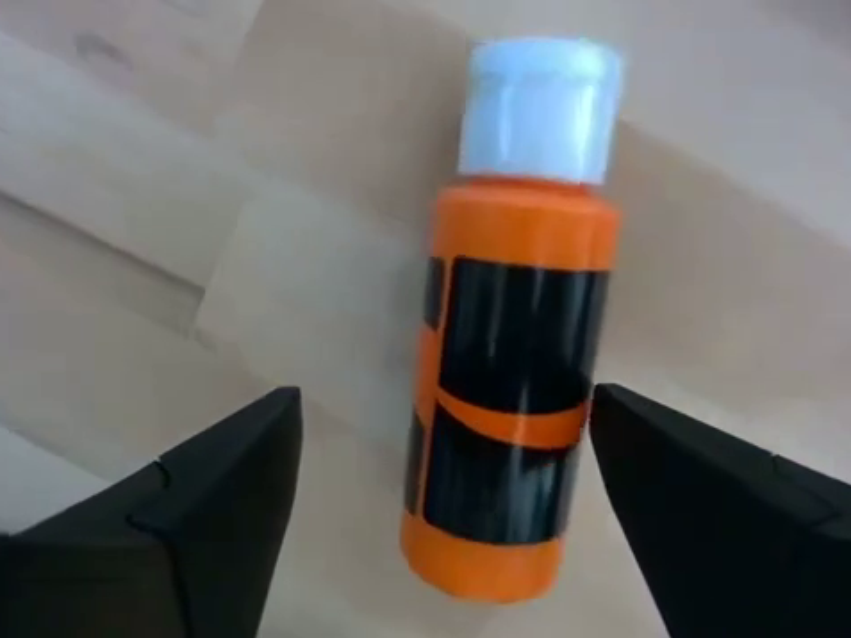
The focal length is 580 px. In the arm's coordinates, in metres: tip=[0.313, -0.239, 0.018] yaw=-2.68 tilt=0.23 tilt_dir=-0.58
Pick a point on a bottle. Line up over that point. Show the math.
Bottle: at (525, 225)
Going straight down, the gripper lands at: (461, 414)
Error right in the picture: about 0.010 m
Error up in the picture: about 0.034 m
Picture right, in the arm's axes = (cos(yaw), sin(yaw)) = (cos(-2.68), sin(-2.68)) = (-0.895, -0.445)
Picture up, in the arm's axes = (-sin(yaw), cos(yaw)) = (0.445, -0.895)
Move = error right * picture right + error up * picture up = 0.010 * (-0.895, -0.445) + 0.034 * (0.445, -0.895) = (0.006, -0.035) m
Goal = tip + move = (0.313, -0.239) + (0.006, -0.035) = (0.319, -0.274) m
Distance to move = sqrt(0.006^2 + (-0.035)^2) = 0.036 m
Lined up already (within 0.02 m)? 0.036 >= 0.02, so no
